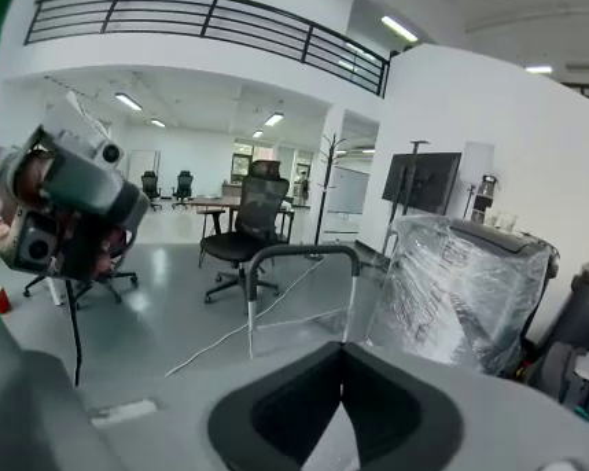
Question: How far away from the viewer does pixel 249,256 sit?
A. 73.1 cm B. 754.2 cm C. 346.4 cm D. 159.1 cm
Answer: D. 159.1 cm

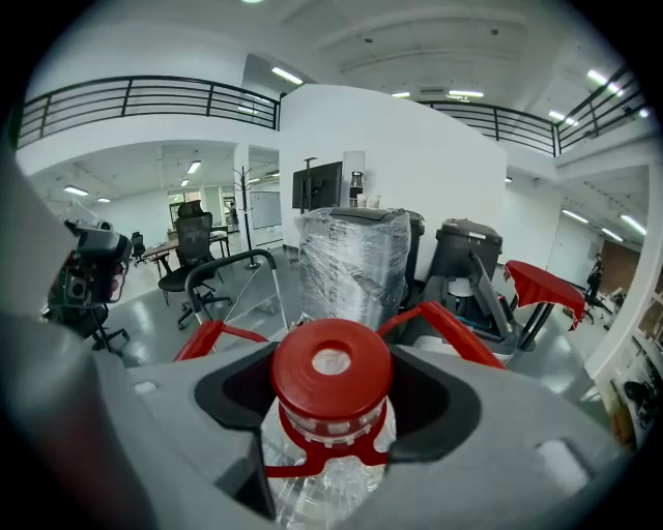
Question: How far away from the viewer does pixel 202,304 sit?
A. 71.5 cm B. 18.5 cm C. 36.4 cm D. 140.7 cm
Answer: D. 140.7 cm

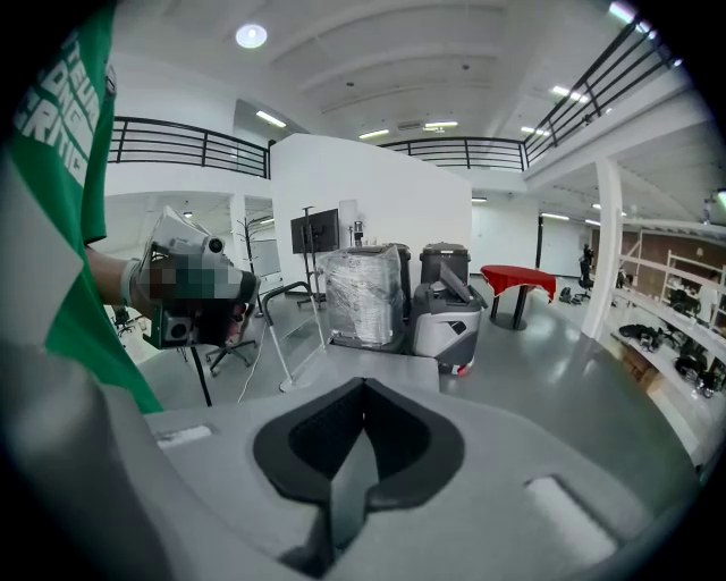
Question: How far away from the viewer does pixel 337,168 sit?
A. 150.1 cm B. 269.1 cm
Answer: B. 269.1 cm

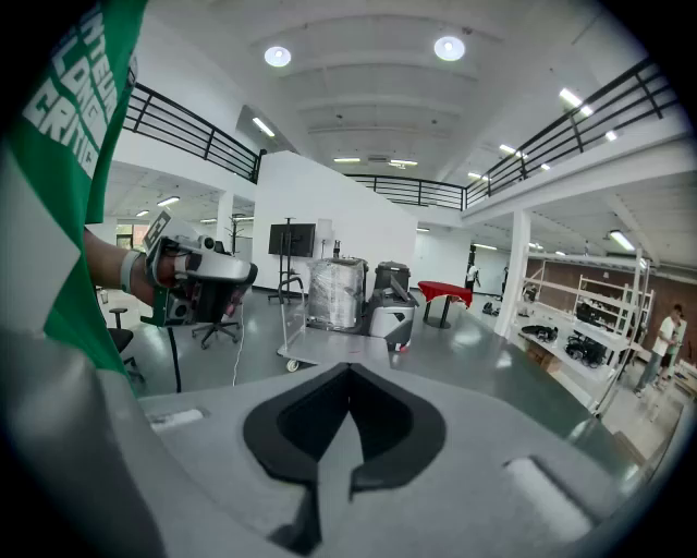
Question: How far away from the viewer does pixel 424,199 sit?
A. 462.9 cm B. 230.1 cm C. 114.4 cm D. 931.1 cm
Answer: A. 462.9 cm

